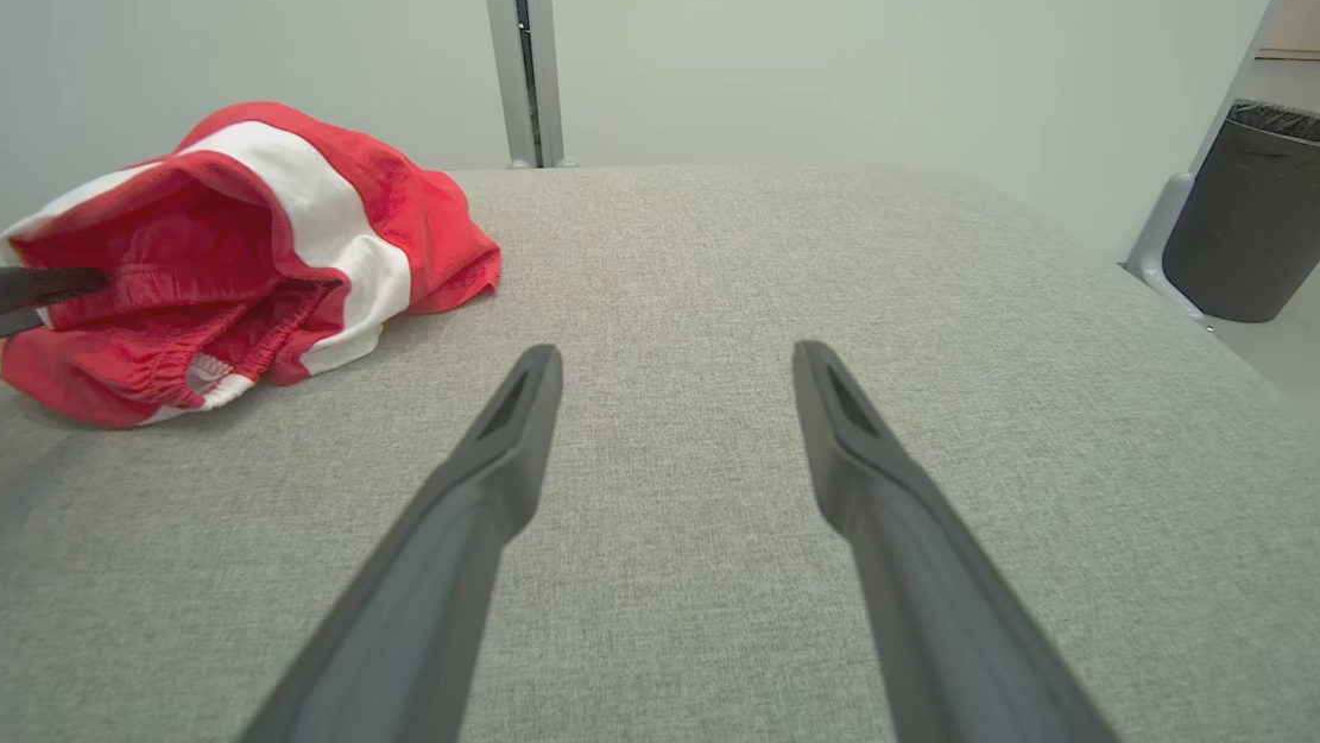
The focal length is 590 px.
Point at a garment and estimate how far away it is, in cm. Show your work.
Location: (252, 243)
Endpoints: (170, 153), (286, 384)
Apparent span = sqrt((286 - 170)^2 + (384 - 153)^2) = 258 px
Physical span ≈ 10.2 cm
Distance from the camera = focal length * physical span / apparent span = 590 * 10.2 / 258 = 23.3 cm
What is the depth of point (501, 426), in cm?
8.7
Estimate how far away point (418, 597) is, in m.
0.062
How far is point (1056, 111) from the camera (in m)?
0.851
